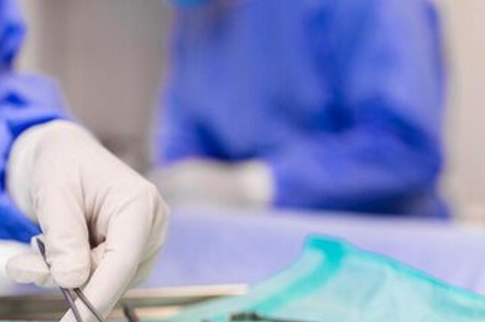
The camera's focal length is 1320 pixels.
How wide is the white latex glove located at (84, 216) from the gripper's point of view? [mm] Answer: Approximately 110 millimeters
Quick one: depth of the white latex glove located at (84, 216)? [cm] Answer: Approximately 88.7 centimeters
